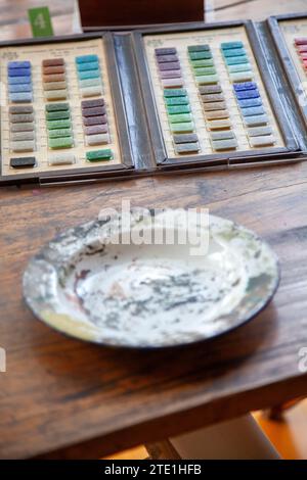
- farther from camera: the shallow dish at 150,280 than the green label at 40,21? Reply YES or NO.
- NO
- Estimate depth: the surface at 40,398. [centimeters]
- 94.5 centimeters or so.
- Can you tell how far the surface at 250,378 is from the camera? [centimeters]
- The surface at 250,378 sits about 95.5 centimeters away.
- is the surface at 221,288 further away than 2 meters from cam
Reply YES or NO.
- NO
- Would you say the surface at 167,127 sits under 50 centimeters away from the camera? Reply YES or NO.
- NO
